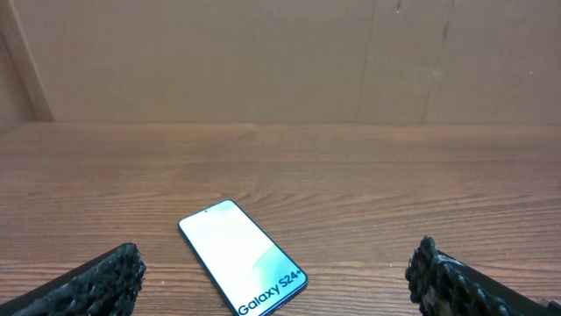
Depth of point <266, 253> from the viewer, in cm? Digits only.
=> 29.4
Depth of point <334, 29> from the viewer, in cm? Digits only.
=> 53.3
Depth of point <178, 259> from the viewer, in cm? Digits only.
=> 30.2
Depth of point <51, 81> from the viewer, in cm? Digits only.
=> 57.8
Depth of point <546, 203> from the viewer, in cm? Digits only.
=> 38.5
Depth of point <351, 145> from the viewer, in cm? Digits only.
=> 53.0
